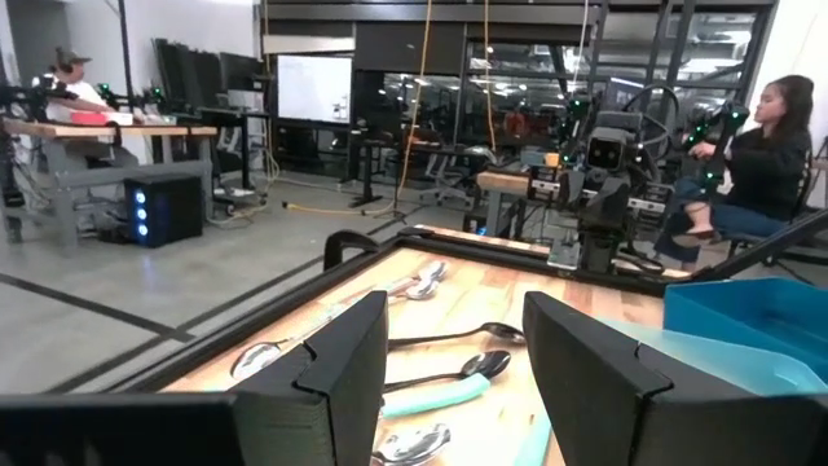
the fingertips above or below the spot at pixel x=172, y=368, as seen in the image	Above
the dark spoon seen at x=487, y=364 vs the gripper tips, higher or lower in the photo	Lower
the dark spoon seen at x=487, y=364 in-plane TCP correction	Right 2.3 inches / down 8.2 inches
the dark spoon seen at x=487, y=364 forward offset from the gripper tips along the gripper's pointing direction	10.1 inches
